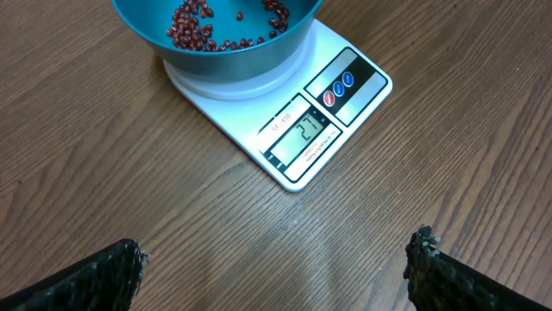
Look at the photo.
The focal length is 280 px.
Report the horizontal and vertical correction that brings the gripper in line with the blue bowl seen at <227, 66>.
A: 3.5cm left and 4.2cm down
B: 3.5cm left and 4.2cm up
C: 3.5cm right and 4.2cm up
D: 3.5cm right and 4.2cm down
B
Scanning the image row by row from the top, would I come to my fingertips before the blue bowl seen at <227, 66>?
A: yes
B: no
B
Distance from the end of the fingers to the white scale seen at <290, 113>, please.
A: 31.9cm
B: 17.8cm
B
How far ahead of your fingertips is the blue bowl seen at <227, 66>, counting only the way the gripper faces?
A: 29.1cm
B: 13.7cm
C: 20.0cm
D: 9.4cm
B
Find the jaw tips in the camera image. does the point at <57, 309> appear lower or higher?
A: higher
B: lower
B
